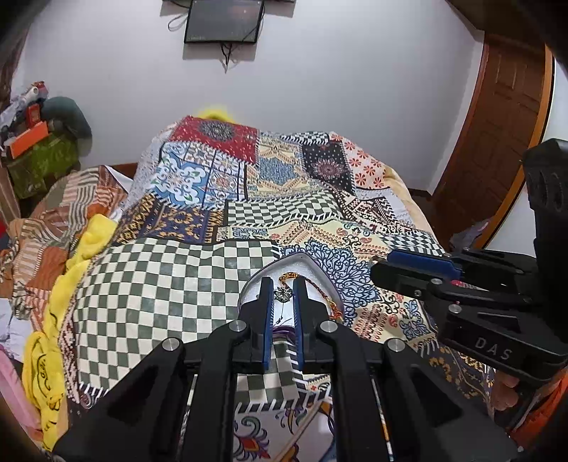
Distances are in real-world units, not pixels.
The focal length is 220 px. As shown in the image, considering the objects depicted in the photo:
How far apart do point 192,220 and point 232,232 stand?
0.261 ft

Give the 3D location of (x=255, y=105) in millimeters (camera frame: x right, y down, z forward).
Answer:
(-178, -755, 1180)

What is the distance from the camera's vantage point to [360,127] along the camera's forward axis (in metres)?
1.404

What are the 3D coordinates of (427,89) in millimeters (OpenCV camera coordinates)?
(1163, -1134, 1206)

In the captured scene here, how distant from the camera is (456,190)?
5.011 feet

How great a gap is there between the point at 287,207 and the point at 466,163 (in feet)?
6.542

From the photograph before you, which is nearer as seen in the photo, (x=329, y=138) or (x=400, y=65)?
(x=329, y=138)

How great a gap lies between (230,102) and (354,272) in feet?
4.131

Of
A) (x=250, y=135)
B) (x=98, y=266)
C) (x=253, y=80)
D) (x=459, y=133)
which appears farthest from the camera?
(x=459, y=133)

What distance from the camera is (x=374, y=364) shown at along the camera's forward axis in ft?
0.206

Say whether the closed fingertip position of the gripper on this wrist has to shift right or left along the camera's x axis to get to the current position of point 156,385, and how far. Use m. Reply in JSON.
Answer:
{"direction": "left", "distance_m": 0.039}

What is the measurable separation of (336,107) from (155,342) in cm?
152.5

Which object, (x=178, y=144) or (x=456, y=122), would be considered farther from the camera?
(x=456, y=122)

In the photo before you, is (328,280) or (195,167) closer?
(328,280)

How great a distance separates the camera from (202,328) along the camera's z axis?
18.8 centimetres

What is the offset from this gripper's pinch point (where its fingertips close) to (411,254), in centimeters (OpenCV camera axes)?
(9.3, -1.6, 0.9)

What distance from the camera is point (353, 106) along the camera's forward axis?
1285 millimetres

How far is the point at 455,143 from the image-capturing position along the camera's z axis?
1.494m

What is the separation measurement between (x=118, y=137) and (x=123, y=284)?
1.431 metres

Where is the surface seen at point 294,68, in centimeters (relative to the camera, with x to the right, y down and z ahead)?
(5.8, -96.4, 105.0)

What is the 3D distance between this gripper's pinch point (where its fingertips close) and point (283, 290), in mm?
86

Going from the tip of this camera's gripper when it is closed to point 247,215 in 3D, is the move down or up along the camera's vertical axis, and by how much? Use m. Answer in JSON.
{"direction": "up", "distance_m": 0.059}

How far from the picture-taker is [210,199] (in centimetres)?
39.8

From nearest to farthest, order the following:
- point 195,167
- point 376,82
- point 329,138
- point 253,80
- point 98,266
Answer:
1. point 98,266
2. point 195,167
3. point 329,138
4. point 253,80
5. point 376,82

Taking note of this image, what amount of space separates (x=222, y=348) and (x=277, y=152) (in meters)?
0.627

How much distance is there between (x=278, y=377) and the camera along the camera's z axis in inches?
6.69

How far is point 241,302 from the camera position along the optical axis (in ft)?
0.614
